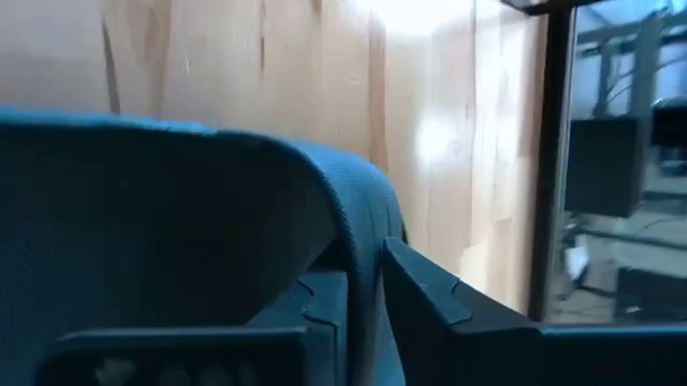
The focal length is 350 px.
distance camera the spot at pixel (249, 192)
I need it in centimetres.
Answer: The depth is 12.7 cm.
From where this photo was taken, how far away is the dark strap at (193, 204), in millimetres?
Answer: About 123 mm from the camera.
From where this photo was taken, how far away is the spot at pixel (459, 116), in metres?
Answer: 0.248 m.
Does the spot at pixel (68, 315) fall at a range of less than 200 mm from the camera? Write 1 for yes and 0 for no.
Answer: 1
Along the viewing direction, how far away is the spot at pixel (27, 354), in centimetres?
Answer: Approximately 10.3 cm.
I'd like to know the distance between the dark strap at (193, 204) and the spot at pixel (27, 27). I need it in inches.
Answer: Around 2.7 in, point to point.
